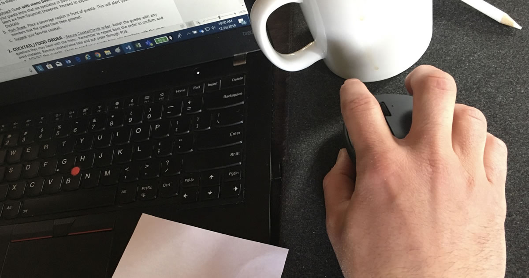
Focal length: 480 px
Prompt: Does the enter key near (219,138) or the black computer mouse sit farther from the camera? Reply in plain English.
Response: As for the enter key near (219,138) and the black computer mouse, the farther away is the enter key.

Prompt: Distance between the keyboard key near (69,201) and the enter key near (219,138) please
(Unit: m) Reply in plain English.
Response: The segment joining the keyboard key near (69,201) and the enter key near (219,138) has a length of 0.157 meters.

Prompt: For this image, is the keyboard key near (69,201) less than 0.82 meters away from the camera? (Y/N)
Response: Y

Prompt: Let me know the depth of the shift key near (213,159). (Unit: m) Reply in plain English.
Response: As far as I can tell, the shift key near (213,159) is 0.438 meters from the camera.

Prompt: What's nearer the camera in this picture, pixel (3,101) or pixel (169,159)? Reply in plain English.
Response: Between pixel (3,101) and pixel (169,159), the one more in the foreground is pixel (169,159).

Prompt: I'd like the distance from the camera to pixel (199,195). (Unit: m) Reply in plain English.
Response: As far as I can tell, pixel (199,195) is 0.427 meters from the camera.

